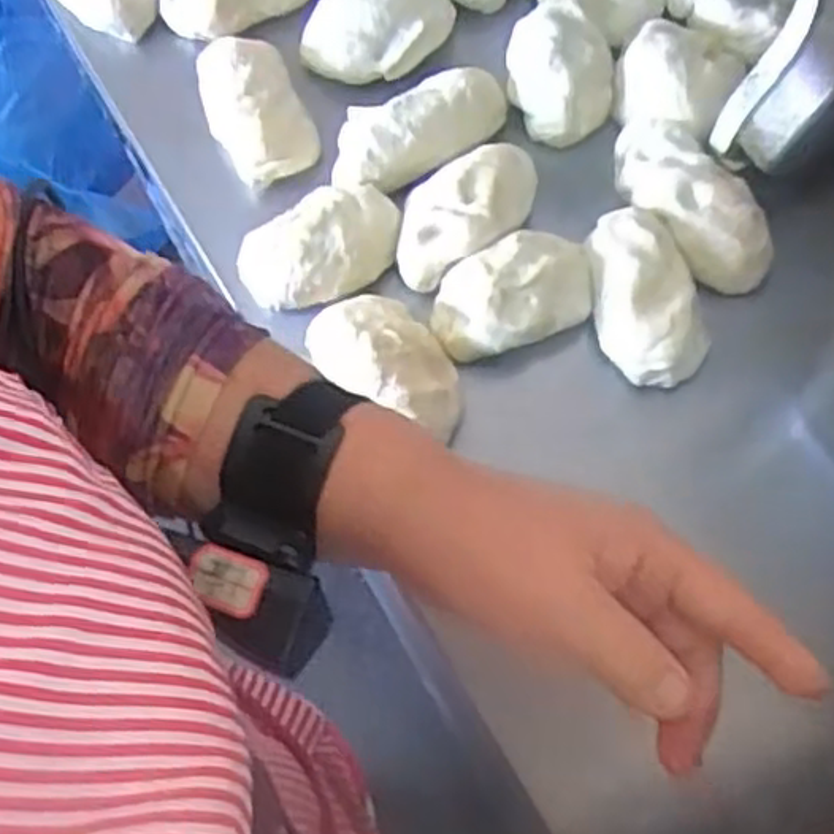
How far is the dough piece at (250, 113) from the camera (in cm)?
59.6
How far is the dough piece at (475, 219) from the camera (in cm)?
55.7
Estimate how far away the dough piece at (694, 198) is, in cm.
56.0
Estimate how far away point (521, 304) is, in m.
0.528
